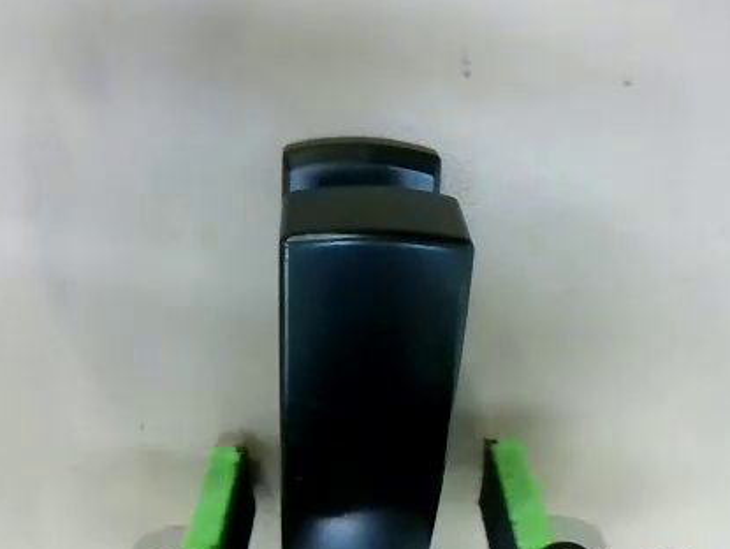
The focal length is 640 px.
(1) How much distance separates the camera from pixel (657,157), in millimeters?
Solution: Pixel (657,157) sits about 135 millimeters away.
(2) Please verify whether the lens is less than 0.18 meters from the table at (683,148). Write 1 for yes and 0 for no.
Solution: 1
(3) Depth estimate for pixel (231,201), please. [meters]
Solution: It's about 0.133 meters away.
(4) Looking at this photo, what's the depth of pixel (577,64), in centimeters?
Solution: 12.9 centimeters.
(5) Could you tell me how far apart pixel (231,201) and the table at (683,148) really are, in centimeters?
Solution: Best guess: 10.3 centimeters.
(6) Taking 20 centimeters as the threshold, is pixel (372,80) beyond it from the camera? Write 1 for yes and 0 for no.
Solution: 0
